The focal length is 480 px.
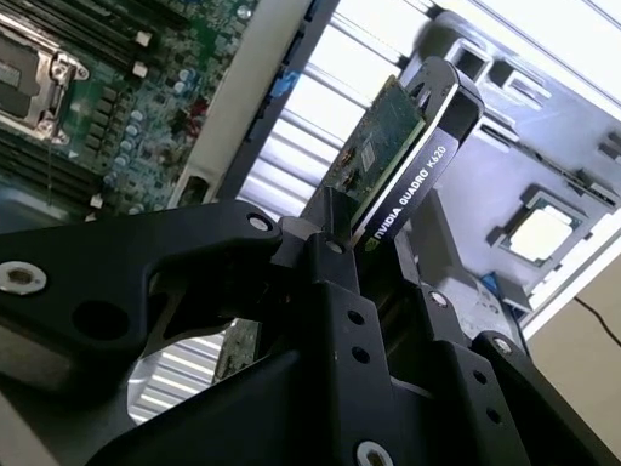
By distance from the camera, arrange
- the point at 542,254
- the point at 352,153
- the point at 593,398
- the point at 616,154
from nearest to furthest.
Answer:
the point at 352,153, the point at 616,154, the point at 542,254, the point at 593,398

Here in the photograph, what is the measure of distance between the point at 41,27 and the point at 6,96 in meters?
0.062

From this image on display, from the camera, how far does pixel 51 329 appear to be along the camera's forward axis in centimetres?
6.2

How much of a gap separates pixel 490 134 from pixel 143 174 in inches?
10.53

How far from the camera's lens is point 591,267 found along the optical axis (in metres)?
0.432

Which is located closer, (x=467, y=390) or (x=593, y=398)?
(x=467, y=390)

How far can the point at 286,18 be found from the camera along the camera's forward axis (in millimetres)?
182

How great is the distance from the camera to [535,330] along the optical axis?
0.473 metres

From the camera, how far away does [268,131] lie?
1.192ft

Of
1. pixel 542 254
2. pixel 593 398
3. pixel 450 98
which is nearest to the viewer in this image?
pixel 450 98

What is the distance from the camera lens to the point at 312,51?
0.336 m

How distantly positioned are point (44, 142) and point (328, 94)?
8.63 inches

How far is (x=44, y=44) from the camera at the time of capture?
33.7 cm

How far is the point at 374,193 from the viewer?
129 mm

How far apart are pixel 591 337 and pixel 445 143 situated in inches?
68.98

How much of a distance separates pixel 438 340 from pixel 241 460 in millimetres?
51

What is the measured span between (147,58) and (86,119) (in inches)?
2.88

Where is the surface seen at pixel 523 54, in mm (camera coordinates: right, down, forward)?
(155, -130, 341)

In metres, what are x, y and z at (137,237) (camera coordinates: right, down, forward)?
(-0.030, 0.001, 0.085)

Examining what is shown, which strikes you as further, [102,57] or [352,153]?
[102,57]

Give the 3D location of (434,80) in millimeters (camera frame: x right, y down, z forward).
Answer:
(35, -42, 132)

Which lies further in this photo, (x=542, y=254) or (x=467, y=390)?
(x=542, y=254)

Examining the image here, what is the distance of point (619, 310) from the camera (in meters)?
1.501
